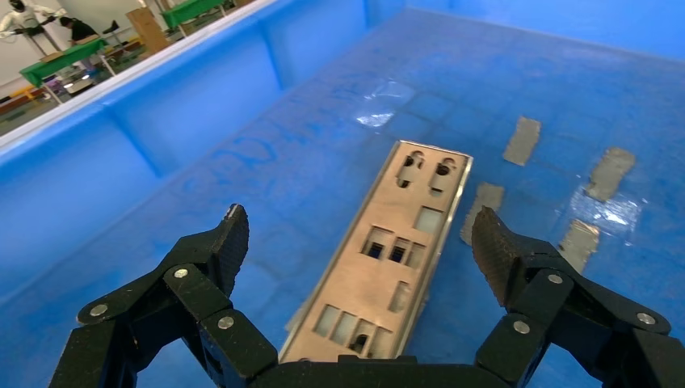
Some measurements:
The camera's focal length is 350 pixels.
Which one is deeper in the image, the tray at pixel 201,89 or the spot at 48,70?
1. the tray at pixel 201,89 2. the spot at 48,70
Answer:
2
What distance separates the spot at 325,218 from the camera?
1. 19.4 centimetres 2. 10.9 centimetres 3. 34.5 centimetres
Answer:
1
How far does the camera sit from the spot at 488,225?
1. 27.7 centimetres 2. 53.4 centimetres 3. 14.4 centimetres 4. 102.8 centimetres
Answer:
3
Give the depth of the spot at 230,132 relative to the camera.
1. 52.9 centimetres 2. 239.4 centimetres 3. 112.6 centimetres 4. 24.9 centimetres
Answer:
4
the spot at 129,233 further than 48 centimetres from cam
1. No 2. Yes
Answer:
1
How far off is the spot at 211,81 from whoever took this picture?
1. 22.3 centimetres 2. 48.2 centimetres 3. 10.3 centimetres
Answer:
1
